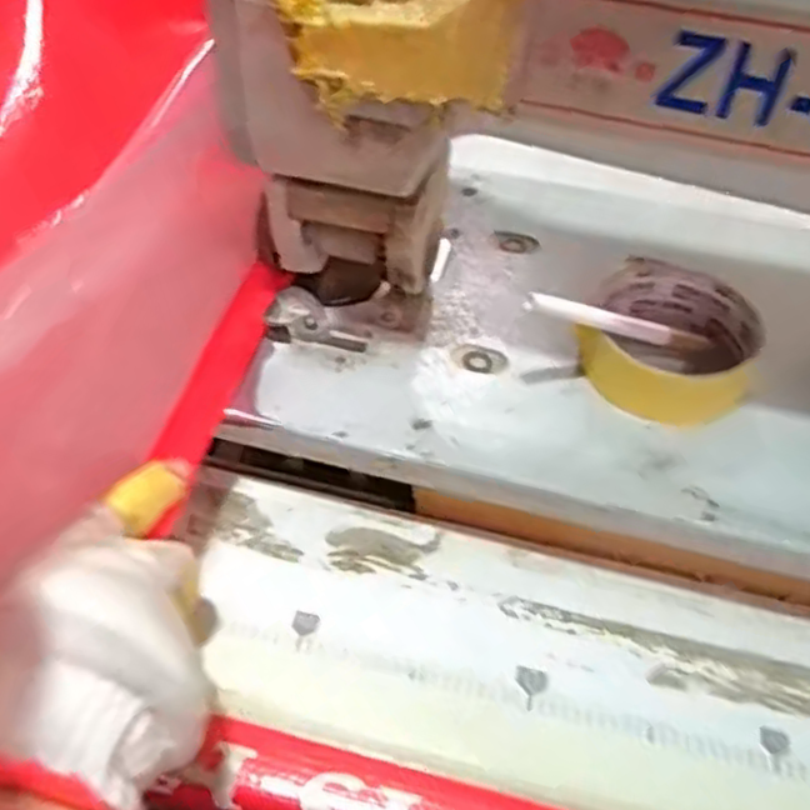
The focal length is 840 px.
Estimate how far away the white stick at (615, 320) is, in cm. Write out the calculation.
Edges: (527, 300), (707, 348)
True size ≈ 8.6 cm
Size in the image = sqrt((707 - 527)^2 + (348 - 300)^2) = 186 px
Distance from the camera = focal length * true size / size in the image = 840 * 8.6 / 186 = 38.8 cm
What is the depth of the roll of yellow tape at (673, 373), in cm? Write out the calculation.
Edges: (576, 326), (748, 387)
True size ≈ 8.8 cm
Size in the image = sqrt((748 - 576)^2 + (387 - 326)^2) = 182 px
Distance from the camera = focal length * true size / size in the image = 840 * 8.8 / 182 = 40.6 cm
